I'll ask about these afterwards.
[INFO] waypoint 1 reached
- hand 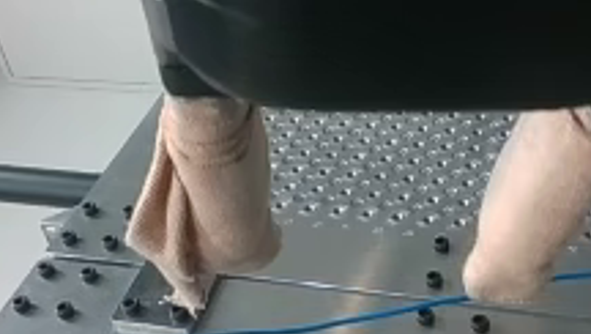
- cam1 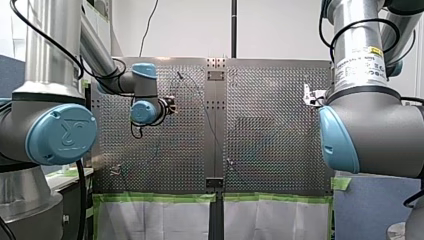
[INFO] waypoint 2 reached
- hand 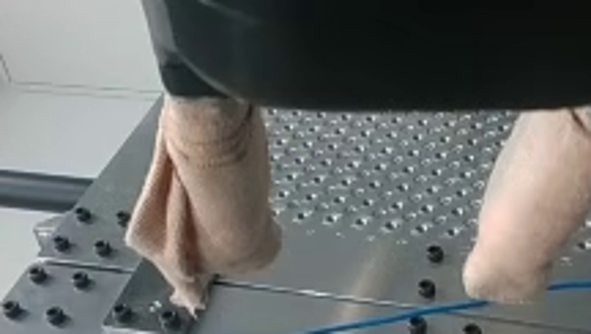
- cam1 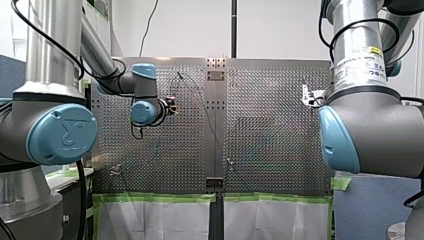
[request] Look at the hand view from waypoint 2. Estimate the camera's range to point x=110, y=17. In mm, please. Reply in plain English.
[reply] 1878mm or so.
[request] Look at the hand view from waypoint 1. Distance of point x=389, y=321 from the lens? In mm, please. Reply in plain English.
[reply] Somewhere near 465mm.
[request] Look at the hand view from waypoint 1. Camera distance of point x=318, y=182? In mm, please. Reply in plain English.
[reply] 575mm, roughly.
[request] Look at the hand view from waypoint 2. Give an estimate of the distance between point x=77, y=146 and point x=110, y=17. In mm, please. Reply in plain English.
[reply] Roughly 295mm.
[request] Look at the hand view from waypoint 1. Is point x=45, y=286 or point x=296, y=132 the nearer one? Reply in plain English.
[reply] Point x=45, y=286 is nearer the lens.
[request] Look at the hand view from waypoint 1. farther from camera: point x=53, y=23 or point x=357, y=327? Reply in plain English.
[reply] Point x=53, y=23, I'd say.
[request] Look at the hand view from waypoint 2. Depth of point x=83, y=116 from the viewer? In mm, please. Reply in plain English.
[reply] Looks like 1954mm.
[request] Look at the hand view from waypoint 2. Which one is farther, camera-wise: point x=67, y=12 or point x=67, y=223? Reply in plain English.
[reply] I'd go with point x=67, y=12.
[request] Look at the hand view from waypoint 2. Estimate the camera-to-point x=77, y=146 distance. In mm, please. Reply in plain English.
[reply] It's 1849mm away.
